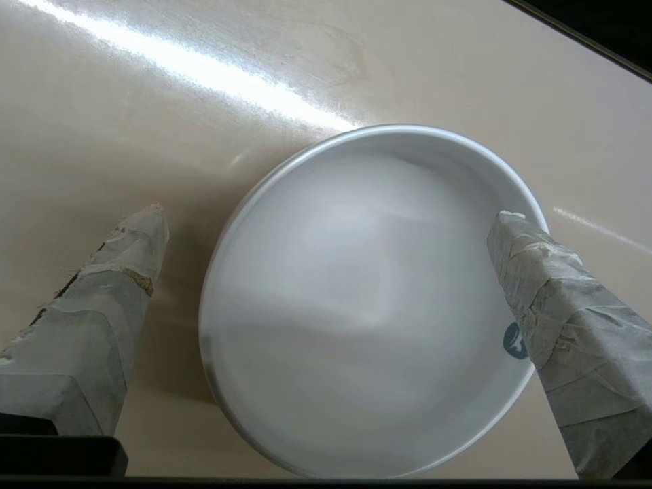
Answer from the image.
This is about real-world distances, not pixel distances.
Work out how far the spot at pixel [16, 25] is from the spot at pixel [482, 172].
160 millimeters
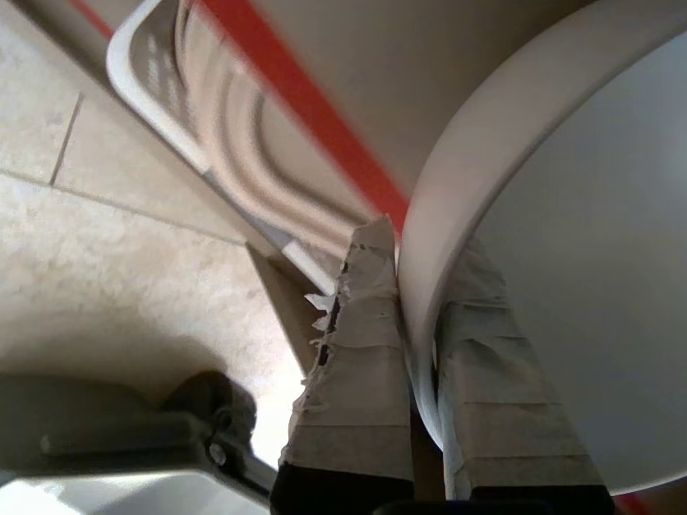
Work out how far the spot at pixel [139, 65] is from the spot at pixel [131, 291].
408 millimeters
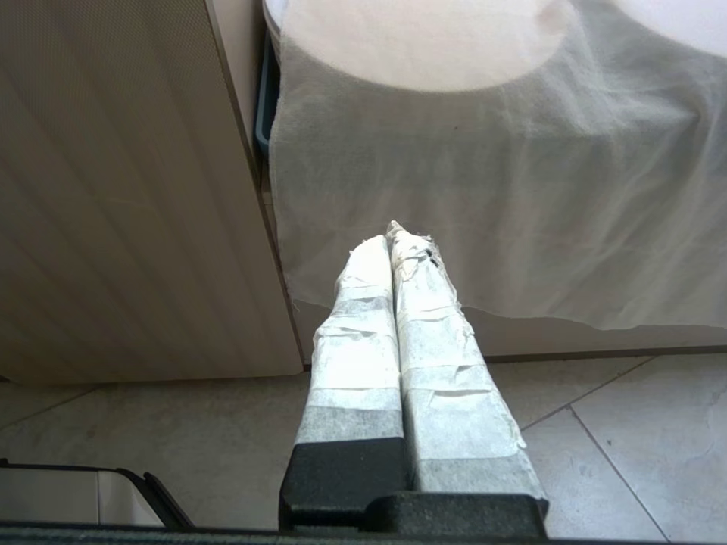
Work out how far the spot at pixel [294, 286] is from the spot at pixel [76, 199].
208 millimeters
